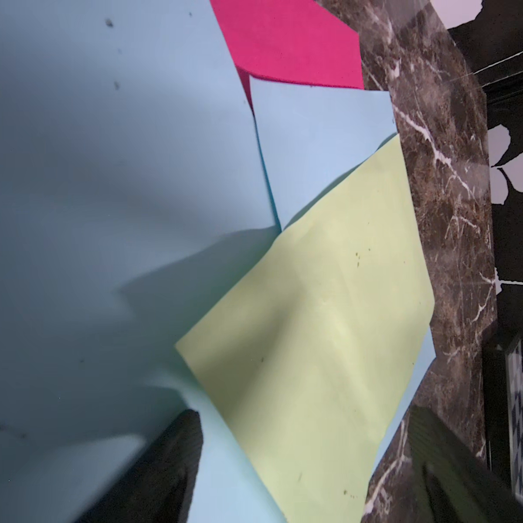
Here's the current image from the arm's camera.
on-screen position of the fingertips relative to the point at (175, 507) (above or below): above
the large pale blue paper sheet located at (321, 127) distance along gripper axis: 10.1 centimetres
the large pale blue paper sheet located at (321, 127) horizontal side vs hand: right
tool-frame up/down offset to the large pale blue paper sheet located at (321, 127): up by 7.4 centimetres
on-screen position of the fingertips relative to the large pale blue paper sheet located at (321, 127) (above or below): below
